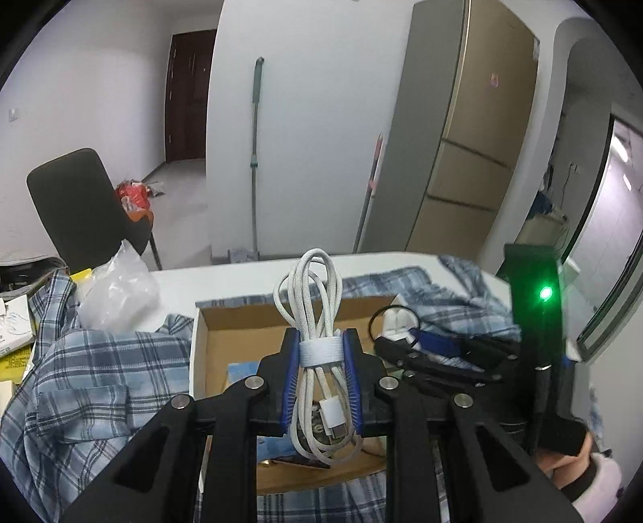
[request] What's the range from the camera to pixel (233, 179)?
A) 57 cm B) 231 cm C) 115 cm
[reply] C
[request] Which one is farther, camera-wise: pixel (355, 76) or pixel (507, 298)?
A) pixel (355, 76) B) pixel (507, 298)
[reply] A
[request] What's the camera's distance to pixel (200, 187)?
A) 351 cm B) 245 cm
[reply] B
